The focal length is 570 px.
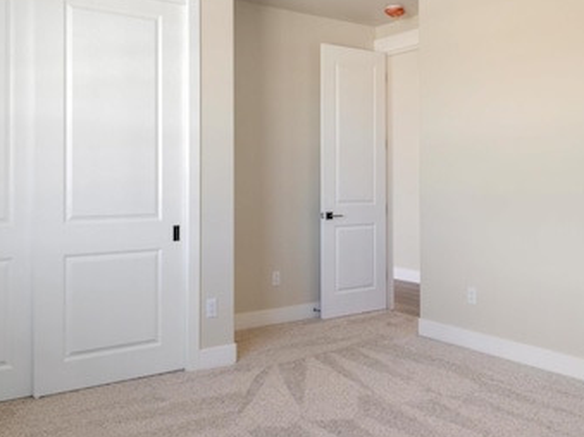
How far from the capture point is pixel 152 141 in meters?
3.50

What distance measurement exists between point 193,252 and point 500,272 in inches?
81.4

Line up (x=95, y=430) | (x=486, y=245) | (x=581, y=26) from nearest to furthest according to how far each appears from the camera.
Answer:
(x=95, y=430) → (x=581, y=26) → (x=486, y=245)

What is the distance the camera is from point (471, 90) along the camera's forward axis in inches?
159

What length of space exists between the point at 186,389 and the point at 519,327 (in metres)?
2.16

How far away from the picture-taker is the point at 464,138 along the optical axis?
4114 mm

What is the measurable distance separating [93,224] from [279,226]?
1836 millimetres

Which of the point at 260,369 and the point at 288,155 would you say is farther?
the point at 288,155

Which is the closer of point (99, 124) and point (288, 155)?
point (99, 124)

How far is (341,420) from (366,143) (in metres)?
2.76

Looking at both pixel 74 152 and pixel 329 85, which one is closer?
pixel 74 152

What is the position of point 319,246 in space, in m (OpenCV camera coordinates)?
(0.24, 0.23, 5.06)

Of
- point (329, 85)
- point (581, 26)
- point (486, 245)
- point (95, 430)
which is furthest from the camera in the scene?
point (329, 85)

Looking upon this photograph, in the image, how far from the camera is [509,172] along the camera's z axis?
3837 mm

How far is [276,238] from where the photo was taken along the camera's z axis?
4.83 meters

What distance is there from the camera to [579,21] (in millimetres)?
3360

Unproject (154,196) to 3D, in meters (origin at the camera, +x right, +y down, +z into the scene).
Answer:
(-0.85, -0.14, 3.54)

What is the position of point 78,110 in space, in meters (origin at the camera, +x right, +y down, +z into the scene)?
(-1.23, -0.63, 3.24)

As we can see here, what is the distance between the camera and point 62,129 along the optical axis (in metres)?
3.20

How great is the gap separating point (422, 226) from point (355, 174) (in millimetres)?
859

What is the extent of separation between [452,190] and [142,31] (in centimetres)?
244

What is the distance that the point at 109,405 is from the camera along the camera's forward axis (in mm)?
3139

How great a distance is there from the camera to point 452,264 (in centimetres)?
426
